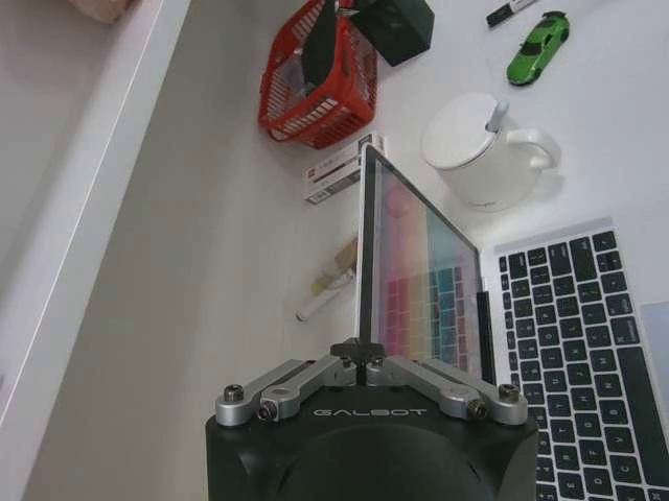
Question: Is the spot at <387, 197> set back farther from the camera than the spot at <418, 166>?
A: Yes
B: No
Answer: B

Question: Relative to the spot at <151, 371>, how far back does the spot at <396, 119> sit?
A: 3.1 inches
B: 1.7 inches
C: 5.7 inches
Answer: C

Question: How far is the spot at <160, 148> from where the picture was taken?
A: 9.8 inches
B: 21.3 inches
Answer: B

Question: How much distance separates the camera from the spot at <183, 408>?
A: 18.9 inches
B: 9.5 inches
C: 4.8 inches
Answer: A

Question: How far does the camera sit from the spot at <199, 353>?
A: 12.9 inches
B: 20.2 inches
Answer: B

